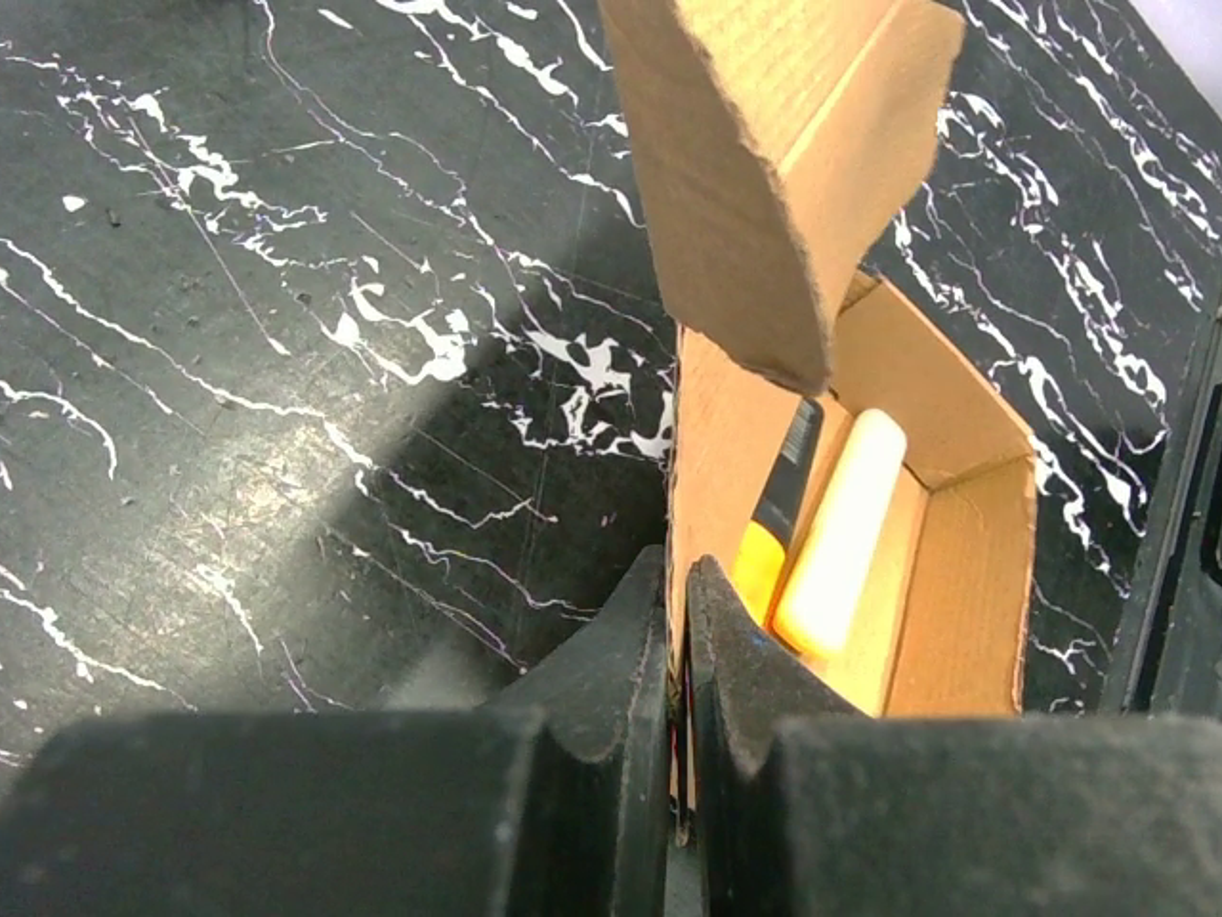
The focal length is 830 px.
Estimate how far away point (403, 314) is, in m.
0.26
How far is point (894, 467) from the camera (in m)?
0.31
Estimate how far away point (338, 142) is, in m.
0.26
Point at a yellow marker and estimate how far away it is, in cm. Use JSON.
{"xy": [818, 602], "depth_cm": 26.3}
